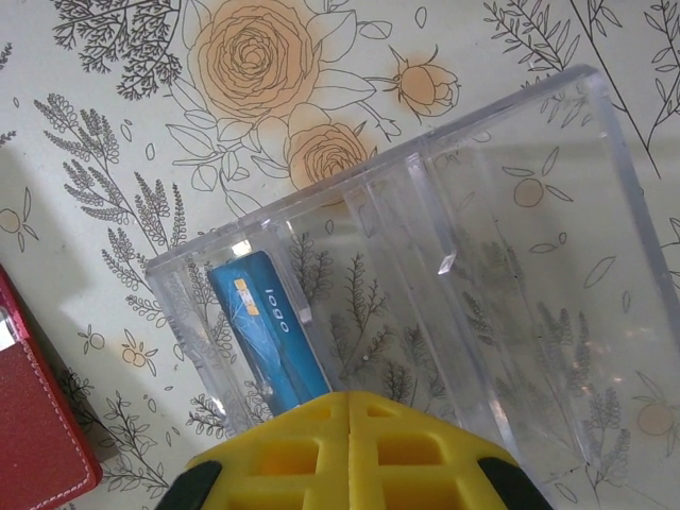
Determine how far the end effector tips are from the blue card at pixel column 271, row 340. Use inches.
1.0 in, roughly.
